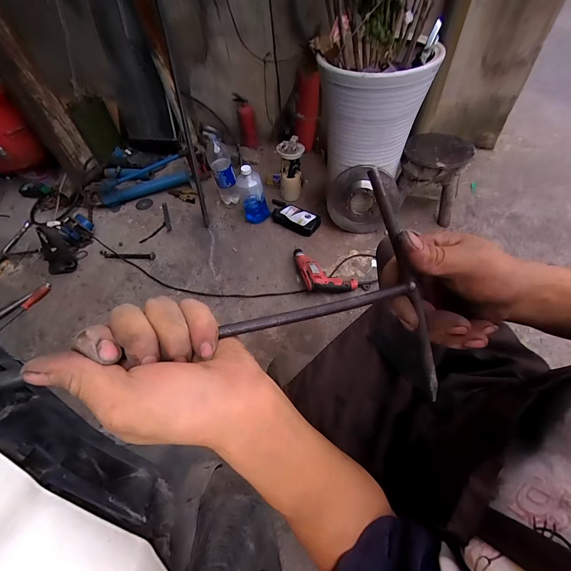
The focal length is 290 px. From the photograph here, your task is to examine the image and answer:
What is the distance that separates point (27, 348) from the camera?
40.65 inches

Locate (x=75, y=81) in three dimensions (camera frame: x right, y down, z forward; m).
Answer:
(-1.244, -1.211, 1.701)

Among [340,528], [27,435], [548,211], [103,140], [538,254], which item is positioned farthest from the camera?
[103,140]

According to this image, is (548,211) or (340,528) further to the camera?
(548,211)

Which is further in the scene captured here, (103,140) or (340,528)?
(103,140)

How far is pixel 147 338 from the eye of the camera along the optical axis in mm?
166

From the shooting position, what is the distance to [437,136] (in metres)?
1.151

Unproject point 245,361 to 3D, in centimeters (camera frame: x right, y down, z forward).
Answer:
(-2.6, 4.8, 18.1)

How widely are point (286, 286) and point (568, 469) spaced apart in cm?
97.9

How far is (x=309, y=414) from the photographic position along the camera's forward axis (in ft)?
1.711

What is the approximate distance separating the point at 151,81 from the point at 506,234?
180.9 cm

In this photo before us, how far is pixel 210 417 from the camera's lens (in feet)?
0.496

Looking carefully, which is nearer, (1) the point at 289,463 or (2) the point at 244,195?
(1) the point at 289,463

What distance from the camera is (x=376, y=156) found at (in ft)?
3.583

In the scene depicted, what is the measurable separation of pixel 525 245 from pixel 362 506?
1267 mm

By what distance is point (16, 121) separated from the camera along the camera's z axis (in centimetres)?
136.5

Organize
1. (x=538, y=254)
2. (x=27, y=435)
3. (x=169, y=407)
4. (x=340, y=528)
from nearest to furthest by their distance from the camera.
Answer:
1. (x=169, y=407)
2. (x=27, y=435)
3. (x=340, y=528)
4. (x=538, y=254)

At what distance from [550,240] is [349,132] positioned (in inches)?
34.36

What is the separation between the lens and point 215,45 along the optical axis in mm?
1321

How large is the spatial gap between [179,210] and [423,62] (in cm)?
114.6

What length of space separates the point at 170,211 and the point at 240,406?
1465 mm

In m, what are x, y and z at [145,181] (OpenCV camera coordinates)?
(-0.785, -0.586, 1.609)

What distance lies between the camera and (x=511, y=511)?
0.615 ft
